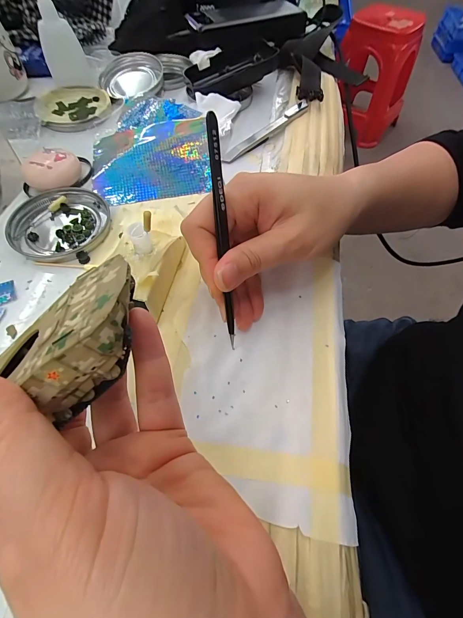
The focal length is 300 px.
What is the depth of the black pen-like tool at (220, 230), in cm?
17.7
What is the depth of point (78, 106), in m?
0.338
